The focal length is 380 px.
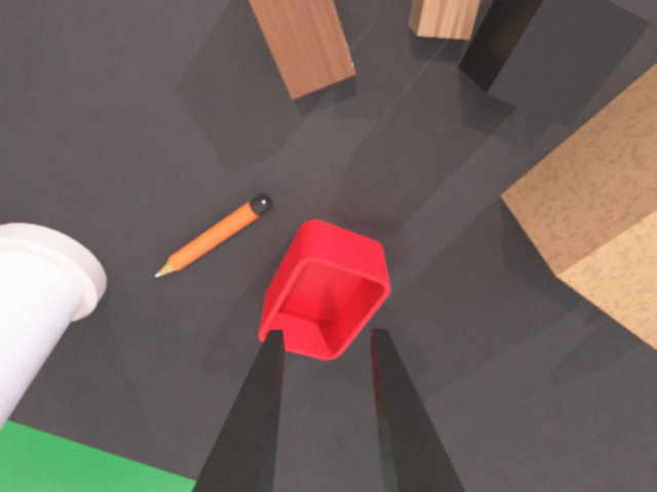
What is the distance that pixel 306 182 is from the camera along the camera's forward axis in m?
0.257

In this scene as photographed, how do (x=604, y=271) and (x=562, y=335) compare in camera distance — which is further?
(x=562, y=335)

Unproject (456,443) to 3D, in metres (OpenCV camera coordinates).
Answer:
(0.171, 0.264, 0.508)

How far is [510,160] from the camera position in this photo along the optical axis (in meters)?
0.249

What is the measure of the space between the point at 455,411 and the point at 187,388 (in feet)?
1.020

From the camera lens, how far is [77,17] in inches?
7.70

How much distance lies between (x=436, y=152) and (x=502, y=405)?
0.347 m

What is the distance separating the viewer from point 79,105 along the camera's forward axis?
223mm

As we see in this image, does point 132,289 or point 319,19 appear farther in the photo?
point 132,289

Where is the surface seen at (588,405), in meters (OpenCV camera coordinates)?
(0.307, 0.188, 0.449)

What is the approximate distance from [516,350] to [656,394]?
206 mm

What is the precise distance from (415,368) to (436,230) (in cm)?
18.0

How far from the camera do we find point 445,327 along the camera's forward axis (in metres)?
0.355

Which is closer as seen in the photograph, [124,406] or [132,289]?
[132,289]

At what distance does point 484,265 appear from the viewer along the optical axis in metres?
0.307

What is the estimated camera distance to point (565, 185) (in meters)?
0.224

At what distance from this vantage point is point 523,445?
514 millimetres

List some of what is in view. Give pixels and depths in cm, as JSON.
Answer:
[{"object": "tray", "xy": [324, 290], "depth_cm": 31.8}, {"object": "marker", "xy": [218, 233], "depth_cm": 26.9}, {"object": "block", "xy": [550, 52], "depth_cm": 16.5}, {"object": "cube", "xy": [443, 17], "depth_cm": 17.5}]
